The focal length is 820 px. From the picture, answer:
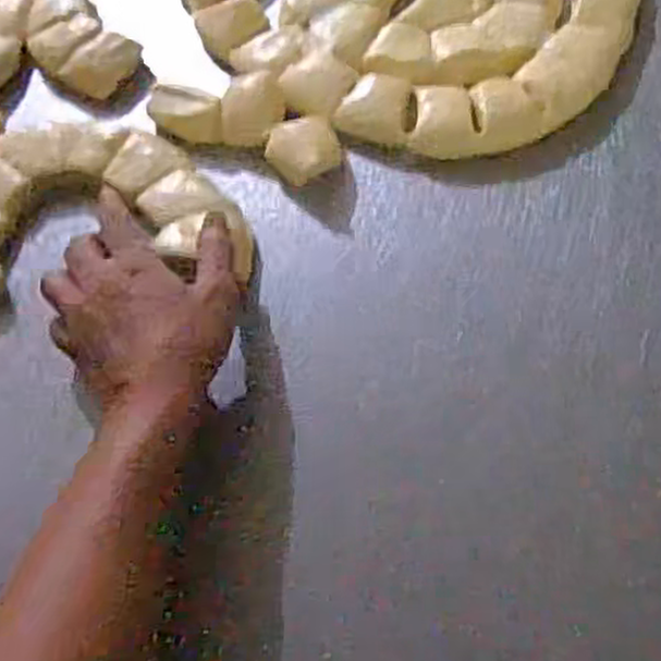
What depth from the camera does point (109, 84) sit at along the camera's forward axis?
590 mm

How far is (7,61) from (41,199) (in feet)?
0.457

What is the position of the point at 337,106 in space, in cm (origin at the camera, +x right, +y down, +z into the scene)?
(0.6, -15.3, 54.7)

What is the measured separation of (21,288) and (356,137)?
0.229 meters

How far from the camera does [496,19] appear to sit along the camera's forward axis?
22.21 inches

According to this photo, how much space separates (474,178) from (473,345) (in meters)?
0.117

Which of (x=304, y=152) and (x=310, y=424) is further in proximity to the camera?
(x=304, y=152)

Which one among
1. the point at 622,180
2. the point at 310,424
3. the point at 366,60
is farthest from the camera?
the point at 366,60

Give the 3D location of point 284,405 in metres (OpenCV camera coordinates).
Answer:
(-0.022, 0.039, 0.453)

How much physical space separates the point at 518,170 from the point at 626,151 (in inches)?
2.91

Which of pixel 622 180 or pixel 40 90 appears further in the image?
pixel 40 90

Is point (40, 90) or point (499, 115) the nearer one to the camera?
point (499, 115)

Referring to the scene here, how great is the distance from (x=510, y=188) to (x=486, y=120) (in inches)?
1.93

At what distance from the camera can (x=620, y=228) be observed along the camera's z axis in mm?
490

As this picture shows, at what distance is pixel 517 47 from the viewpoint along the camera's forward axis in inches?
21.47

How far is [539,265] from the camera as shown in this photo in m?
0.491

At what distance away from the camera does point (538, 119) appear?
52.0 centimetres

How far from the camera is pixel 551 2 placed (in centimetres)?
57.5

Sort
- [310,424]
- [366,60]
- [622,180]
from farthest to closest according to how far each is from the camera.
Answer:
1. [366,60]
2. [622,180]
3. [310,424]

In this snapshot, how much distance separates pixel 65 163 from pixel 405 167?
220 millimetres

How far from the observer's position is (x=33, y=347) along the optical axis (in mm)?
519

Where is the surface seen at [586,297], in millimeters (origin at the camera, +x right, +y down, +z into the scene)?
(156, -20, 480)

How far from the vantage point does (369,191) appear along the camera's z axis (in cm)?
52.6
